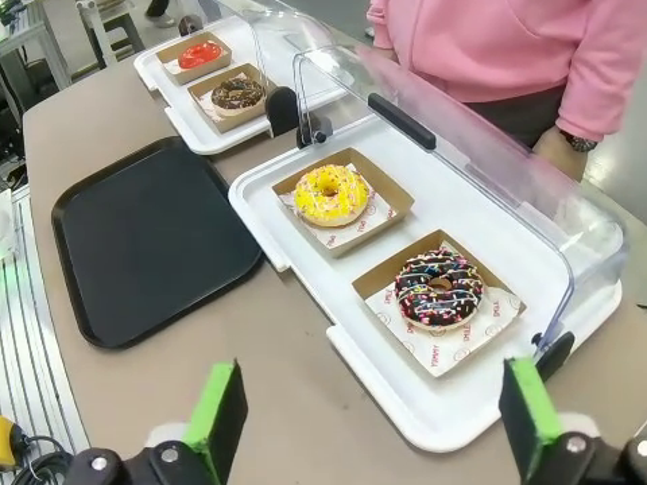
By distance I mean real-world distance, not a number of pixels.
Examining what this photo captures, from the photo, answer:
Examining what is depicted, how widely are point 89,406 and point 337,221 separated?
367 millimetres

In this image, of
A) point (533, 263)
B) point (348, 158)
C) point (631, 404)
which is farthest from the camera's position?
point (348, 158)

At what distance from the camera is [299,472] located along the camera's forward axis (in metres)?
0.416

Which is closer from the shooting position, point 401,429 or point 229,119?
point 401,429

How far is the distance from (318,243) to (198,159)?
0.303 metres

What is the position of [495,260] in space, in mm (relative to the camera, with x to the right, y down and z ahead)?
(187, 21, 513)

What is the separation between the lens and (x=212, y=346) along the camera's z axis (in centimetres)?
52.9

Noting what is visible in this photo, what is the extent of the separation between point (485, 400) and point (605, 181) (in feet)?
5.184

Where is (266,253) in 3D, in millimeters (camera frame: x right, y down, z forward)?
(-68, 14, 582)

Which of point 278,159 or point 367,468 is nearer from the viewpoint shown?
point 367,468

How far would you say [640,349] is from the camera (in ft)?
1.353

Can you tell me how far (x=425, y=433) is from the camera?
40.2 cm

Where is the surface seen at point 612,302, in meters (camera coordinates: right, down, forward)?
(0.289, 0.063, 0.433)

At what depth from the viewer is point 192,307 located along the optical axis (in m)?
0.569

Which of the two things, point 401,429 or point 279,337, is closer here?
point 401,429

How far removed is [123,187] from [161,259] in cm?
20.2

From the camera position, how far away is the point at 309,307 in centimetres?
53.4

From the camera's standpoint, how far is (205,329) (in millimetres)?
547

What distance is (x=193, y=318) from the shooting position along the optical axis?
56.0 centimetres

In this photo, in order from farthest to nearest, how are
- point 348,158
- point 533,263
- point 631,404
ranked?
point 348,158 → point 533,263 → point 631,404

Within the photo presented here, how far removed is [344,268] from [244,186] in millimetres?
202

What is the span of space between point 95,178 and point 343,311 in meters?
0.531

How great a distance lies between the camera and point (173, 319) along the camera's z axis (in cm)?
56.6
